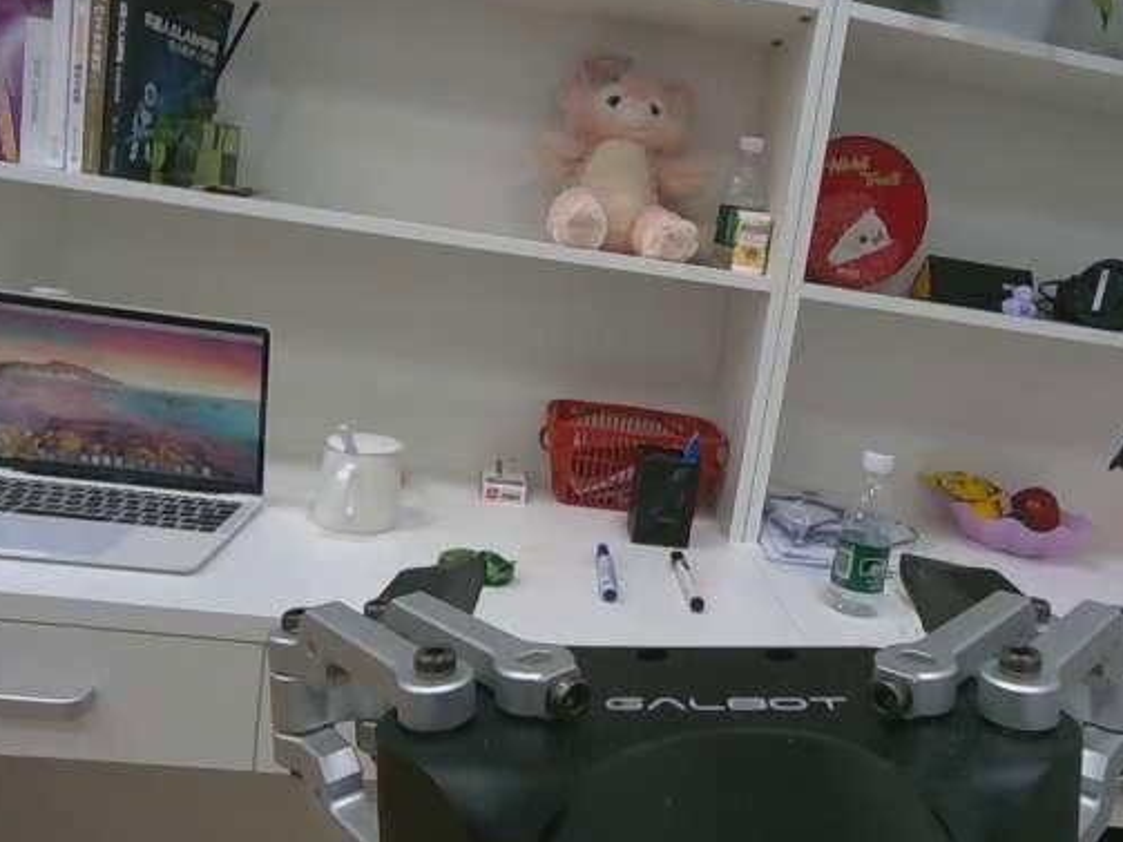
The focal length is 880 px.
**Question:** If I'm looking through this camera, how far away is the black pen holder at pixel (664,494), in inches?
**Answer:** 42.2

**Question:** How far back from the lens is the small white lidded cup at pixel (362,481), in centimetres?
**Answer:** 95.3

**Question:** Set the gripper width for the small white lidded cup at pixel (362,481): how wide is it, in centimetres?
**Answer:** 8.6

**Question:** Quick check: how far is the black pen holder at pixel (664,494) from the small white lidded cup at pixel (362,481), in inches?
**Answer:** 13.9

